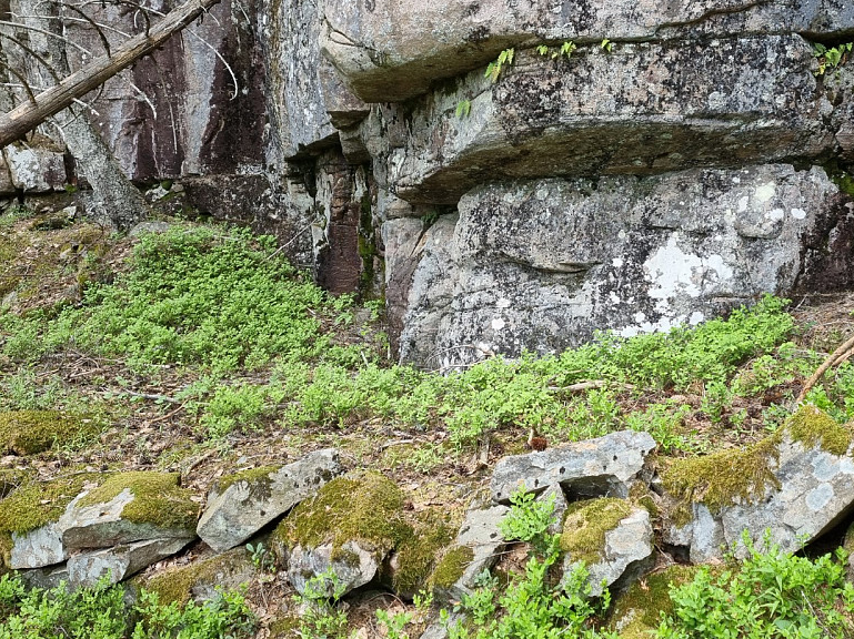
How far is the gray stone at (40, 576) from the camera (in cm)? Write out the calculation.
Edge pixels: (22, 582), (67, 573)
Real size ≈ 30.8 cm
Apparent size = sqrt((67 - 22)^2 + (582 - 573)^2) = 46 px
Focal length ≈ 650 px
Distance from the camera = focal length * real size / apparent size = 650 * 30.8 / 46 = 435.2 cm
